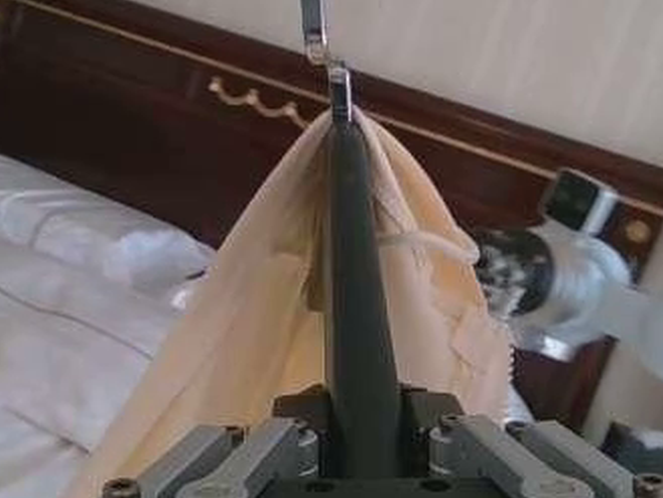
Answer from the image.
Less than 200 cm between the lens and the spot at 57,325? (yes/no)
yes
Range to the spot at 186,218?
209 cm
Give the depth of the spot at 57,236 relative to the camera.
176 cm
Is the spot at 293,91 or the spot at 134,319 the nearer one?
the spot at 134,319
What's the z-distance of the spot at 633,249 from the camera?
173 cm
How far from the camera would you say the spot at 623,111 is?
177 cm
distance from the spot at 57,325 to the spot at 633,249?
122 cm
